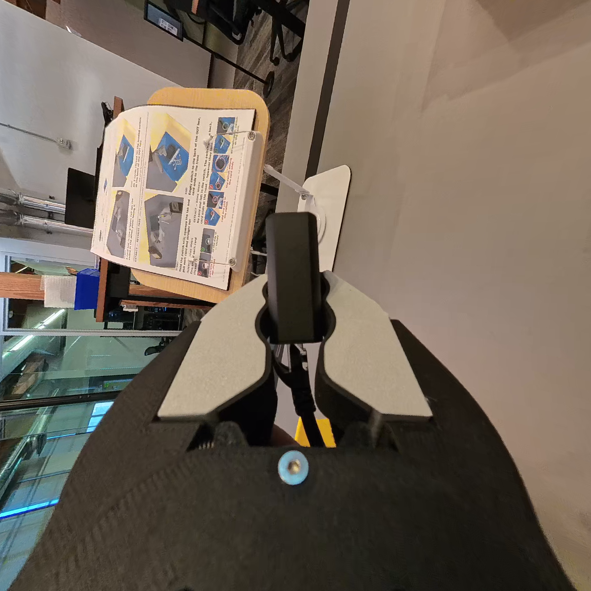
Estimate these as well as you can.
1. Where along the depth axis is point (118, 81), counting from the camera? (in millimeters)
About 3489 mm from the camera.
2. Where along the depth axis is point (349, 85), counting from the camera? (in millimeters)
About 465 mm from the camera.
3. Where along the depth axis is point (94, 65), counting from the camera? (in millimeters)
About 3342 mm from the camera.
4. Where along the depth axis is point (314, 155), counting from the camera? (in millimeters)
About 545 mm from the camera.
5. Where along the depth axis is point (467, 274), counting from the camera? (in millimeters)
About 266 mm from the camera.
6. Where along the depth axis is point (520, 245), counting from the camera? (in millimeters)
About 229 mm from the camera.
